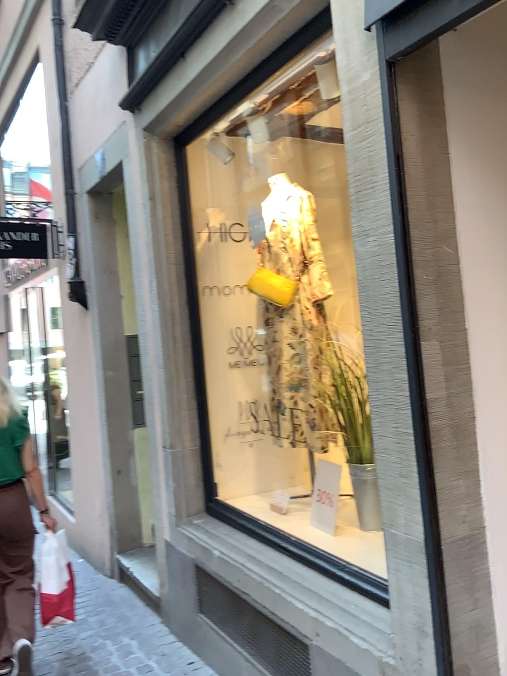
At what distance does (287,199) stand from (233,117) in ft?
1.58

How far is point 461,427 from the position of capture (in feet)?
6.09

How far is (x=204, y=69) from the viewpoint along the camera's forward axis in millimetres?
2785

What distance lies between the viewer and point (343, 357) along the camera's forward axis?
3.09 m

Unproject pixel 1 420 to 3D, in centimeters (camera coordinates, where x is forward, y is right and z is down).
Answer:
(341, -126, 41)

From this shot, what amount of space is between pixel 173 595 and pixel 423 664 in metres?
2.15

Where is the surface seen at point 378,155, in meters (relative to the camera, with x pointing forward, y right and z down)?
(1.82, 0.34, -0.50)

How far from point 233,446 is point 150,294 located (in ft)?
3.14

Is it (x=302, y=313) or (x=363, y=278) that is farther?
(x=302, y=313)

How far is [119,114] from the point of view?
394 cm

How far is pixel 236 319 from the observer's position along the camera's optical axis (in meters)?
3.78

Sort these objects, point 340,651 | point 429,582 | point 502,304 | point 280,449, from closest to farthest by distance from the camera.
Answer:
point 429,582 < point 502,304 < point 340,651 < point 280,449

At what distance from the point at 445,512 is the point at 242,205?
2.32 m

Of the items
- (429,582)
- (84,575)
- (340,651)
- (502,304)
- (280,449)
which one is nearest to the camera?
(429,582)

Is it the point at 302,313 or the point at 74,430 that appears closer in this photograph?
the point at 302,313

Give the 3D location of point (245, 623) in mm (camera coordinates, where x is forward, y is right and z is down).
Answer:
(2943, -32, 1220)

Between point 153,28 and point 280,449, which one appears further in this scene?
point 280,449

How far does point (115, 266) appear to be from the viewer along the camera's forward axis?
4.84 m

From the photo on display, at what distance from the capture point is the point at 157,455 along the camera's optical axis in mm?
3662

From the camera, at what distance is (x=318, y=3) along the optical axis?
84.0 inches

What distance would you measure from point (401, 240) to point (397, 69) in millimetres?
465

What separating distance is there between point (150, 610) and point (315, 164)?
2.94 metres

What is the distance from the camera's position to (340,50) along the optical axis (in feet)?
6.17
